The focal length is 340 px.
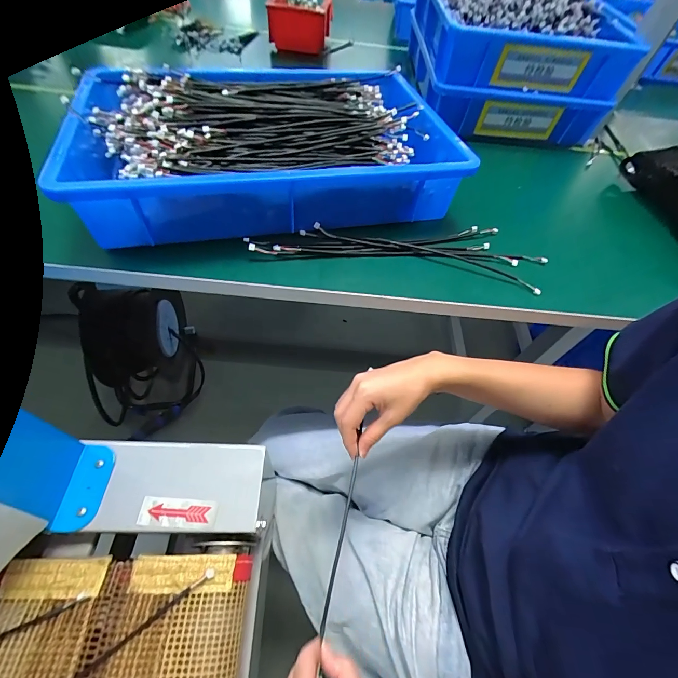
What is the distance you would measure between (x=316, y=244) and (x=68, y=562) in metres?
0.393

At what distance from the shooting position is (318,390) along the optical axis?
116.3cm

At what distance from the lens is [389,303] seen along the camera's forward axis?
362 mm

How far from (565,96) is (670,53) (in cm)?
57.6

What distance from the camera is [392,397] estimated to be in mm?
330

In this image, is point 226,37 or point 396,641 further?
point 226,37

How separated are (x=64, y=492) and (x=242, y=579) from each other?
0.192 meters

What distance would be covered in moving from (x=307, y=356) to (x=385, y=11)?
1321 mm

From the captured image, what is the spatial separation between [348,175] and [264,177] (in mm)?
84

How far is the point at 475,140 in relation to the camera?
586mm

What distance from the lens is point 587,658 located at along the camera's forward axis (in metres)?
0.227

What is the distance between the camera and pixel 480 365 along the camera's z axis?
366 millimetres

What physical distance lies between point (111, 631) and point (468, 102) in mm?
770

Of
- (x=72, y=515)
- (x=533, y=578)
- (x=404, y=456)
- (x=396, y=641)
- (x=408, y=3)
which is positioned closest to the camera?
(x=533, y=578)

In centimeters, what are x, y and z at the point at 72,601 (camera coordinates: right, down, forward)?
(-23.3, 23.0, 29.4)

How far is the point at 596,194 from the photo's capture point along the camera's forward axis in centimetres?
61.8

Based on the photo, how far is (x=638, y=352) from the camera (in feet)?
0.905

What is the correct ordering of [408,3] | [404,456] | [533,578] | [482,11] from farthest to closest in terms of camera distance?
[408,3], [482,11], [404,456], [533,578]

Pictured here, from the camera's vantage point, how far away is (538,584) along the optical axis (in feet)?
0.924

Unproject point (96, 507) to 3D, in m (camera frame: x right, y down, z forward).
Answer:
(-0.235, 0.164, 0.326)

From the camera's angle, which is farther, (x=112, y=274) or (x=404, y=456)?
(x=404, y=456)

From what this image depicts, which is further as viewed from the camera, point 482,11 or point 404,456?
point 482,11

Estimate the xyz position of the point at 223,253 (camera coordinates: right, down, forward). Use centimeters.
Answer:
(-12.6, -9.3, 36.6)
